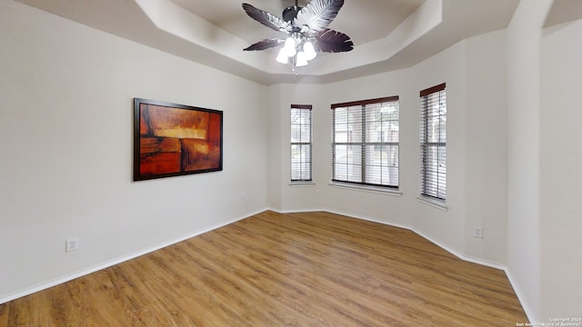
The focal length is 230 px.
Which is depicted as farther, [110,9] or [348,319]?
[110,9]

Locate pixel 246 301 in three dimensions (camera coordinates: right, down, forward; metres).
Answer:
(-0.38, 1.19, 2.03)

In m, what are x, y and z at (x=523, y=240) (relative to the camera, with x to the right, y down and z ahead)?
(1.98, 0.65, 2.00)

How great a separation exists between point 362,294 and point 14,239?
315 centimetres

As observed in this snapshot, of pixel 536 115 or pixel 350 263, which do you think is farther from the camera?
pixel 350 263

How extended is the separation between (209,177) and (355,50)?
123 inches

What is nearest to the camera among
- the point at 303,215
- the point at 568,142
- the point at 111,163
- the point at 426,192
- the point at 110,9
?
the point at 568,142

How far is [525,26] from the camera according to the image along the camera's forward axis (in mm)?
1926

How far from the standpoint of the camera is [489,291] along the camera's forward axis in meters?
2.15

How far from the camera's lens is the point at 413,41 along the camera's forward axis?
112 inches

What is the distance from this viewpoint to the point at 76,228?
245 centimetres

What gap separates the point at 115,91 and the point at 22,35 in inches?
30.5

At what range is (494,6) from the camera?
2113 millimetres

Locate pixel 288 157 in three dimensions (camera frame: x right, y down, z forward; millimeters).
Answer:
(-46, -119, 4730)

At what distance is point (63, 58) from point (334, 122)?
3.89 meters

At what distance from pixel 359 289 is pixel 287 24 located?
2.65 meters

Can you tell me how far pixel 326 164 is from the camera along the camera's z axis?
473 cm

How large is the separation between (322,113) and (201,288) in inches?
143

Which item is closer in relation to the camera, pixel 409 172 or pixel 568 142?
pixel 568 142

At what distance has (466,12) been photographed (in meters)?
2.21

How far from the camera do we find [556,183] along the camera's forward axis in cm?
155

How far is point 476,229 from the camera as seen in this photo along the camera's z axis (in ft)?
8.93

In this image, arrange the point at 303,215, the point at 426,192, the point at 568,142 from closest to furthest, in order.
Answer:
1. the point at 568,142
2. the point at 426,192
3. the point at 303,215
